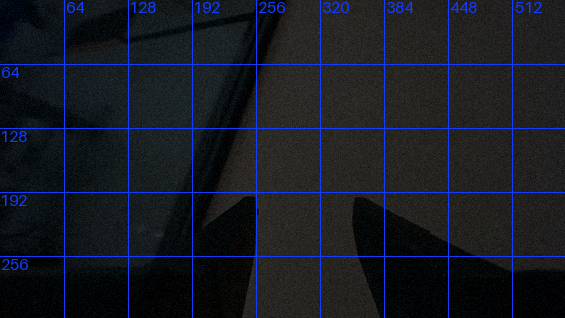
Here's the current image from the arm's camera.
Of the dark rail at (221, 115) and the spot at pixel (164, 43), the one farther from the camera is the spot at pixel (164, 43).
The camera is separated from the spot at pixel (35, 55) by 370.4 cm.
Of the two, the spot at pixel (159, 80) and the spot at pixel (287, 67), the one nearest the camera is the spot at pixel (287, 67).
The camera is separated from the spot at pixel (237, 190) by 27.7 cm.
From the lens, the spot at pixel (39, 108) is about 198.0 cm away.
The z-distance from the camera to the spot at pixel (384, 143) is 22.2 cm.
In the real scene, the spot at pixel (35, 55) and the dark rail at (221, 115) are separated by 485.0 cm, point to point.
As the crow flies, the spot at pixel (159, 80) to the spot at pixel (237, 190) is 211.5 cm.
